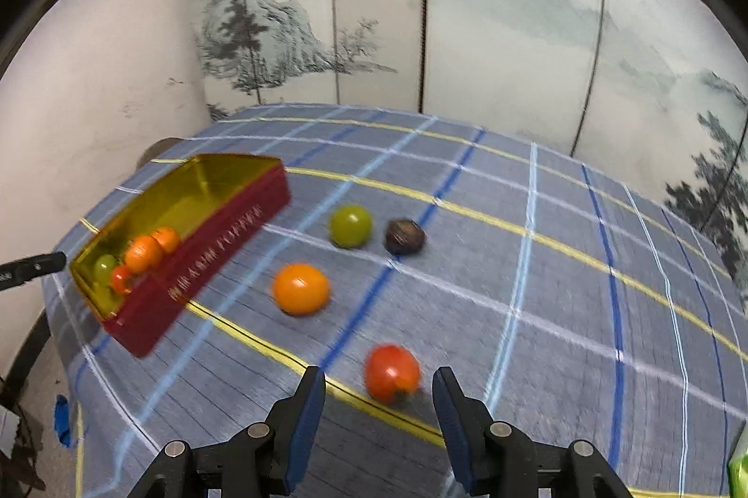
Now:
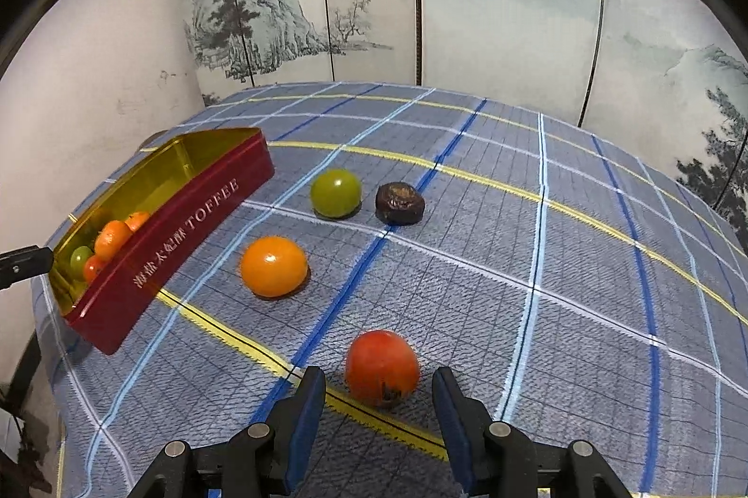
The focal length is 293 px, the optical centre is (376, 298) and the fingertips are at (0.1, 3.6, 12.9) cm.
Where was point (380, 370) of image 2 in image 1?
[391, 374]
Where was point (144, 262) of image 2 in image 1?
[178, 277]
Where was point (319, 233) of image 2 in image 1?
[335, 261]
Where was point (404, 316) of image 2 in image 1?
[407, 333]
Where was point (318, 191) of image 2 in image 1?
[336, 224]
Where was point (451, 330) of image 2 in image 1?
[445, 345]
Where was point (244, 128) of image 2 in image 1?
[265, 157]
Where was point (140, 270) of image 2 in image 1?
[174, 284]
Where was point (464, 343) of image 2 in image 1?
[455, 355]
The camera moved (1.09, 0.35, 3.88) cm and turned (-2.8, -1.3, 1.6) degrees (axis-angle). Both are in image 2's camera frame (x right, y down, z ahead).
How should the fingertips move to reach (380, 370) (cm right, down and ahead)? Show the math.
Same point in image 1: (391, 374)
Lens distortion: small
With the camera's turn undone = (391, 374) rotated by (2.8, 1.3, -1.6) degrees = (399, 358)
Disparity in x = 399 − 380 = 19 px
Pixels from centre = 399 − 376 = 23 px
Depth = (focal length × move right − pixels from centre × move ahead) ÷ disparity = (293 × 1.09 − 23 × 3.88) ÷ 19 = (319.37 − 89.24) ÷ 19 = 230.13 ÷ 19 = 12.1 cm
Right of the camera = (x − centre x) × depth ÷ focal length = (380 − 376) × 12.1 ÷ 293 = 0.2 cm
Down from the camera = (y − centre y) × depth ÷ focal length = (370 − 298) × 12.1 ÷ 293 = 3.0 cm
Offset = (right, down, depth) − fingertips = (0.2, 3.0, 12.1) − (0.1, 3.6, 12.9) = (0.1, -0.6, -0.8) cm
Between the fingers? yes
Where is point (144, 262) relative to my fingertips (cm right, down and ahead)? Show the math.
Same point in image 1: (178, 277)
Lens distortion: too large to triangulate
Depth by eye ≈ 15.8 cm
Right of the camera ≈ -16.5 cm
Down from the camera ≈ -2.6 cm
Offset = (right, down, depth) − fingertips = (-16.5, -2.6, 15.8) − (0.1, 3.6, 12.9) = (-16.6, -6.2, 2.9) cm
Between the fingers? no
